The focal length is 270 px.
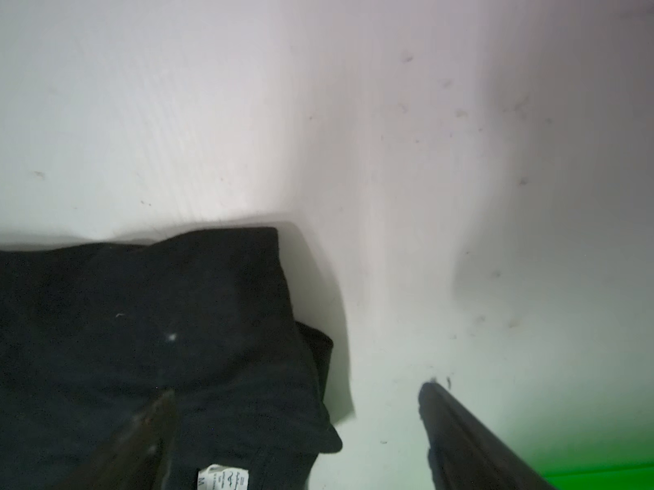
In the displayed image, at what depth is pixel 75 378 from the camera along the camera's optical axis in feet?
0.422

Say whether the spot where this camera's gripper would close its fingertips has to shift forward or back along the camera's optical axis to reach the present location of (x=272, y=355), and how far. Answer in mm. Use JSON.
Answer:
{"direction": "forward", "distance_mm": 30}

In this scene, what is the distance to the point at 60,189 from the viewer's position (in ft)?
0.348

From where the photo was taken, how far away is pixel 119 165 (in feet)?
0.336

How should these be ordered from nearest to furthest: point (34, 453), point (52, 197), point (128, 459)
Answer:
point (128, 459), point (52, 197), point (34, 453)

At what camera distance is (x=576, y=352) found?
0.140 meters

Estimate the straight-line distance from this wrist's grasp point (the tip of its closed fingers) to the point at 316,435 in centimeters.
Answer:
7.0

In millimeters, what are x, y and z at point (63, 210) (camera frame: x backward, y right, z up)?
(-110, -116, 14)

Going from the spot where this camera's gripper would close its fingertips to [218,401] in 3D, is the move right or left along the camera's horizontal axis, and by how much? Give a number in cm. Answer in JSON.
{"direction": "left", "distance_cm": 4.5}

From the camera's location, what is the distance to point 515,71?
3.74 inches

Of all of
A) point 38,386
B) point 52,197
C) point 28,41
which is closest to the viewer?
point 28,41

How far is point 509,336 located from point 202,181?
0.151 meters

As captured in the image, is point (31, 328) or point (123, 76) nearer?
point (123, 76)

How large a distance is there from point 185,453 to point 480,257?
183 mm

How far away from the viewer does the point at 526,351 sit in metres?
0.140

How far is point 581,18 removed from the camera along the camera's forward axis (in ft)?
0.295

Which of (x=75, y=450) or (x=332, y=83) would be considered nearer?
(x=332, y=83)

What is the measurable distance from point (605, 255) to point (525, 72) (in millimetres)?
77

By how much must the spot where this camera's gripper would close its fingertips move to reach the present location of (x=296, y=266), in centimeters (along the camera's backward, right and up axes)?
(-2.7, -0.5, 4.1)

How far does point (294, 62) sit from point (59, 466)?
254mm

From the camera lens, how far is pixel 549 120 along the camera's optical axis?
10.1cm

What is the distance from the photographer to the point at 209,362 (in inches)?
4.93

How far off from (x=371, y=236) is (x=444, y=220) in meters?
0.029

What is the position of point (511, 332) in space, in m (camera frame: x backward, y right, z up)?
(-0.136, 0.084, -0.038)

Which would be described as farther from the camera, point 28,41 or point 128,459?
point 28,41

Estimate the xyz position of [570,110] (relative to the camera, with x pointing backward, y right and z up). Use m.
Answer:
(-0.100, 0.081, 0.042)

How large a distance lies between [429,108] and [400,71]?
0.050 ft
